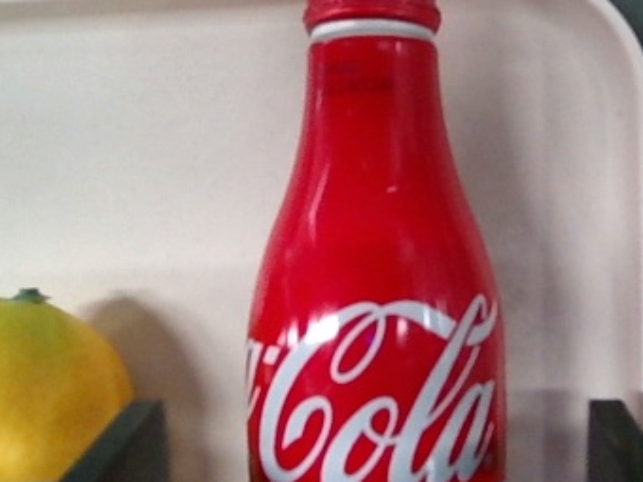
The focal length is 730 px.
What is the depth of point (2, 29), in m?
0.21
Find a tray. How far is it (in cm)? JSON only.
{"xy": [80, 144], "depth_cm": 20.6}
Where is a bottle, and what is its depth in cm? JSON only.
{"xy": [375, 333], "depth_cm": 13.3}
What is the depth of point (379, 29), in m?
0.15
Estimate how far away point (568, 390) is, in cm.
17.8
